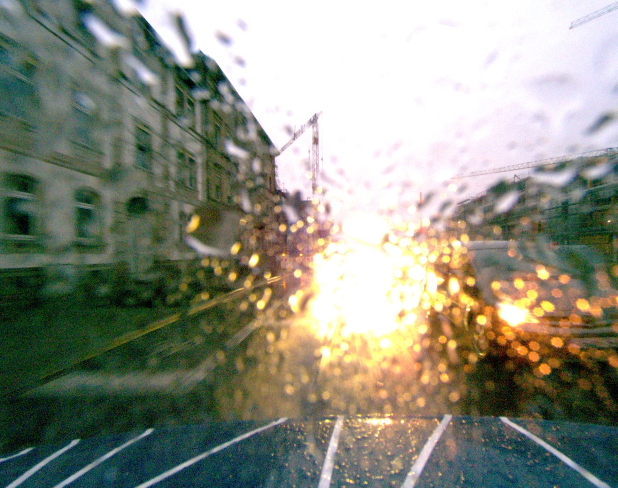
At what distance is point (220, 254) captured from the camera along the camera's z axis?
80.9 ft

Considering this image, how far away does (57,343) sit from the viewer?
6.08 meters

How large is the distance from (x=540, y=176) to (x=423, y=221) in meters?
52.7

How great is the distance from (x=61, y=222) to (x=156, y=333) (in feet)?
24.9

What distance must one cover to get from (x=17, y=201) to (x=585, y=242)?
79.0 meters

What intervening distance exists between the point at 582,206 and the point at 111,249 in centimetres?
7646

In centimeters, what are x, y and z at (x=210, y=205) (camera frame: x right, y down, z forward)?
(-669, -263, 2331)

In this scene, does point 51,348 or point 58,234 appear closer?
point 51,348

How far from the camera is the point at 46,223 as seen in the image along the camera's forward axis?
11.4 m

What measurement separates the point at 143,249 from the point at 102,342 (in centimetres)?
1175

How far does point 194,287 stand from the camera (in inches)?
424

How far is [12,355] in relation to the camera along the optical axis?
5559mm

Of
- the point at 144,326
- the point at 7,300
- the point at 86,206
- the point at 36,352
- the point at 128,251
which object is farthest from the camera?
the point at 128,251

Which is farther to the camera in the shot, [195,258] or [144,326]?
[195,258]

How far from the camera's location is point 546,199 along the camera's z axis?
2712 inches

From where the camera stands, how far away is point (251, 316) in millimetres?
8364

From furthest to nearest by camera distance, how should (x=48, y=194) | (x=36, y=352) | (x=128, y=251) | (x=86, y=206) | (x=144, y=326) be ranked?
(x=128, y=251)
(x=86, y=206)
(x=48, y=194)
(x=144, y=326)
(x=36, y=352)

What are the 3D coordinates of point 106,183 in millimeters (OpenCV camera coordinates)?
(-8088, -2417, 14010)

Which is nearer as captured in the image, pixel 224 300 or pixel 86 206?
pixel 224 300

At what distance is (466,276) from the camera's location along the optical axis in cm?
607

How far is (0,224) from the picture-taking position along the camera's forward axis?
10.0 metres

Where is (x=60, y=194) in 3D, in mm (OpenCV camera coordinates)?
(-8344, -1632, 11928)

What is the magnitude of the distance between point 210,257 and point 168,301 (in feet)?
45.3
